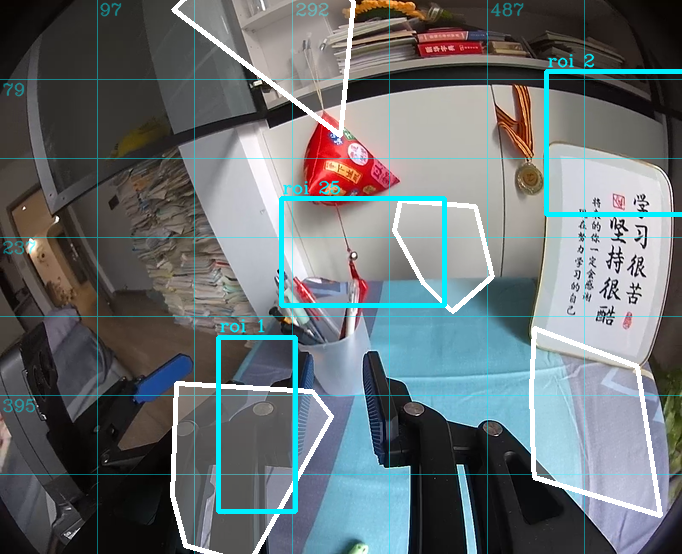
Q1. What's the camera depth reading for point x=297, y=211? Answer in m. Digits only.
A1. 0.648

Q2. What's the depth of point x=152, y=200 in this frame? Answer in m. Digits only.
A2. 0.868

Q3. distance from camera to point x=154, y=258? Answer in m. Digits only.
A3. 1.144

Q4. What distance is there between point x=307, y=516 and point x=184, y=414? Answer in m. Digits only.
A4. 1.070

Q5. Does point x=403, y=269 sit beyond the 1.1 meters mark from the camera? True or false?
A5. false

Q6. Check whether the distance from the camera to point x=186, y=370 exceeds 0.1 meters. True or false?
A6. true

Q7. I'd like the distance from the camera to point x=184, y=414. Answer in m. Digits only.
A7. 0.939

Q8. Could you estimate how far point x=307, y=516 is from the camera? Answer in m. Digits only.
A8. 0.174

